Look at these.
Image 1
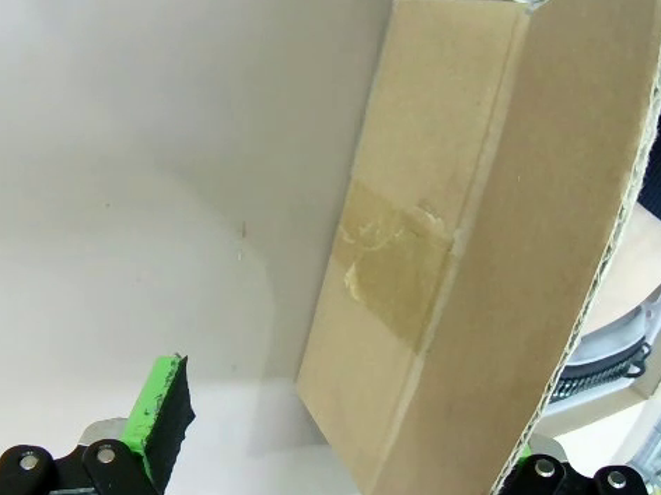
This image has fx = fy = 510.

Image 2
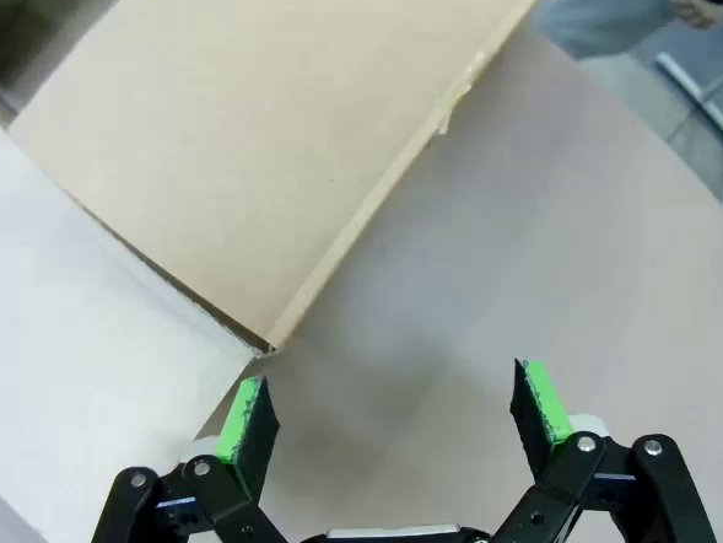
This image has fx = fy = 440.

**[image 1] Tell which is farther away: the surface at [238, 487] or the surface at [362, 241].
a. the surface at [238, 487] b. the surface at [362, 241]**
a. the surface at [238, 487]

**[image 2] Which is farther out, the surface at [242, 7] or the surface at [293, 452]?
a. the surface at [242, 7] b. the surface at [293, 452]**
b. the surface at [293, 452]

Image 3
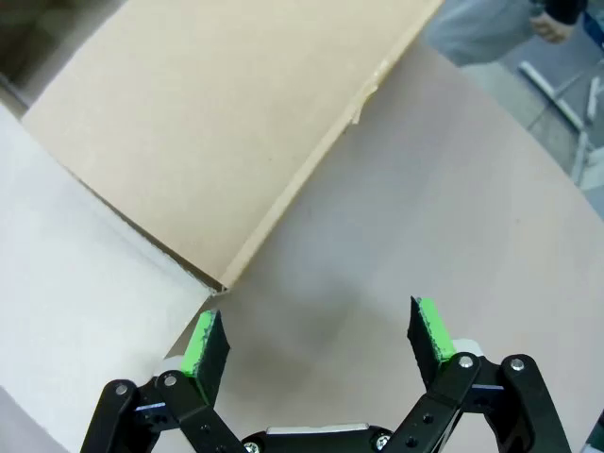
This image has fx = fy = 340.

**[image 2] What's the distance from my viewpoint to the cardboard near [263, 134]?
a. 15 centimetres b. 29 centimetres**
a. 15 centimetres

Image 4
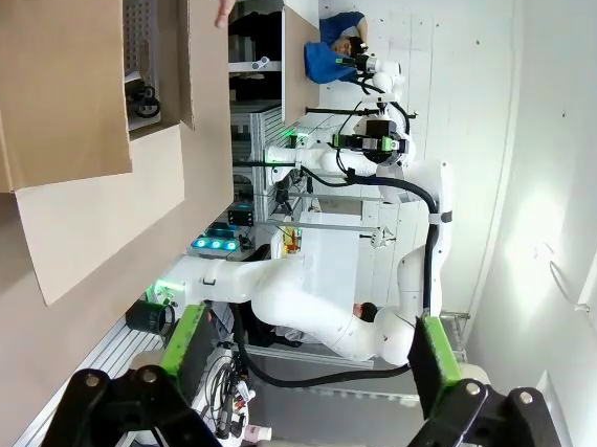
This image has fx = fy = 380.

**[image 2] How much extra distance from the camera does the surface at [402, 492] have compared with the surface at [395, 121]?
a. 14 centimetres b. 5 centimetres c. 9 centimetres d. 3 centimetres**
c. 9 centimetres

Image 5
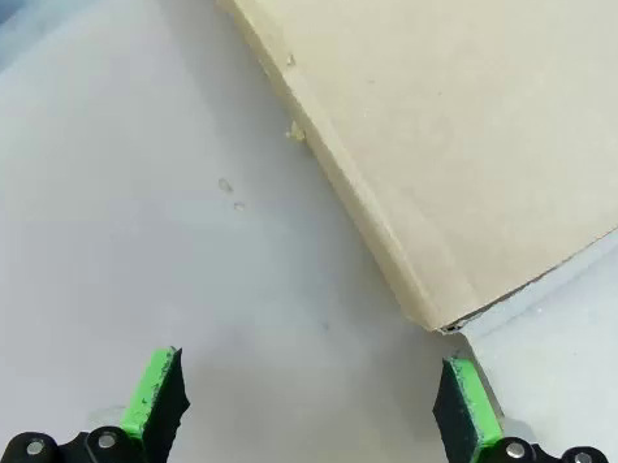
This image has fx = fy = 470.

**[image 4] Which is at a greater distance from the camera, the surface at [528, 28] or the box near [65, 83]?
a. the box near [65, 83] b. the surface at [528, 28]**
b. the surface at [528, 28]

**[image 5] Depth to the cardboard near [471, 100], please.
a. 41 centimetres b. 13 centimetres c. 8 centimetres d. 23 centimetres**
b. 13 centimetres

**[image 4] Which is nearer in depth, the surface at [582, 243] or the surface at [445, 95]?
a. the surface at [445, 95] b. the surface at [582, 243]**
b. the surface at [582, 243]

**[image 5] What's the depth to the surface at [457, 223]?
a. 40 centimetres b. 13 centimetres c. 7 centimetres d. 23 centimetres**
b. 13 centimetres

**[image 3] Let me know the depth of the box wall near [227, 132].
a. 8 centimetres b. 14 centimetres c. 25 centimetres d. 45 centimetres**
b. 14 centimetres

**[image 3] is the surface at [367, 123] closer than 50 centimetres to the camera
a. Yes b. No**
a. Yes

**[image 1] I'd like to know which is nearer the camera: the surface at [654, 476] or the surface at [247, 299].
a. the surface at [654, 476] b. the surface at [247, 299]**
b. the surface at [247, 299]

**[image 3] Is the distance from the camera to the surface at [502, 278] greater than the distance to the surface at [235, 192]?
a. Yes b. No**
a. Yes

